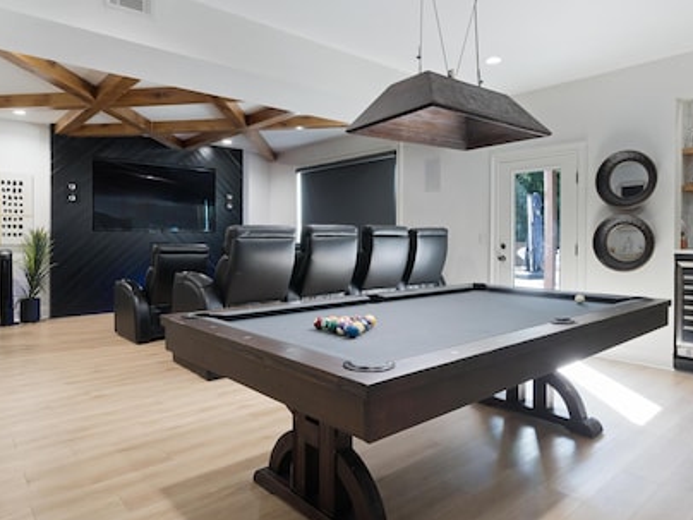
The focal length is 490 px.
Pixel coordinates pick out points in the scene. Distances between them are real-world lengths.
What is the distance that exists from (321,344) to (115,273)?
6979 millimetres

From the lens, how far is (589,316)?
90.4 inches

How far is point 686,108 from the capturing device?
4.52 m

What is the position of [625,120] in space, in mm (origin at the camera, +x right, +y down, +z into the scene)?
(2679, -1331, 4594)

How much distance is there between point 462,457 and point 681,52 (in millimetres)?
4032

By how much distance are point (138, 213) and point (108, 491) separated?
258 inches

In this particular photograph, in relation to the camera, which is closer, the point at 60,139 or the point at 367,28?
the point at 367,28

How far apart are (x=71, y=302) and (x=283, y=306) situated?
6.17 meters

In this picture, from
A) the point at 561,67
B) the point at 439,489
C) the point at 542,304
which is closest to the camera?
the point at 439,489

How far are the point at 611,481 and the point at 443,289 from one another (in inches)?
65.7

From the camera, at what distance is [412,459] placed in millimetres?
2618

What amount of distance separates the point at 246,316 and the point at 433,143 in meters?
1.71

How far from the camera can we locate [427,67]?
4810 millimetres

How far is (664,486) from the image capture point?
2259mm

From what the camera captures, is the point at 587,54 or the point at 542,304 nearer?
the point at 542,304

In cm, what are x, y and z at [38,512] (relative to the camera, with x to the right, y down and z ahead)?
(-132, 108, 219)

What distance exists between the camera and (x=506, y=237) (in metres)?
5.66

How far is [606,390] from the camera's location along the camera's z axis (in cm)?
373

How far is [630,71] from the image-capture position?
15.0 ft

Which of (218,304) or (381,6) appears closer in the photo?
(381,6)

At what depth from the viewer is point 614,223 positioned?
180 inches

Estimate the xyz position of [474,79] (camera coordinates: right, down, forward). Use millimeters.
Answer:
(1339, -1874, 5059)

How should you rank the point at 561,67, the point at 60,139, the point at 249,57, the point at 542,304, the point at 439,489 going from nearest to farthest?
1. the point at 439,489
2. the point at 542,304
3. the point at 249,57
4. the point at 561,67
5. the point at 60,139
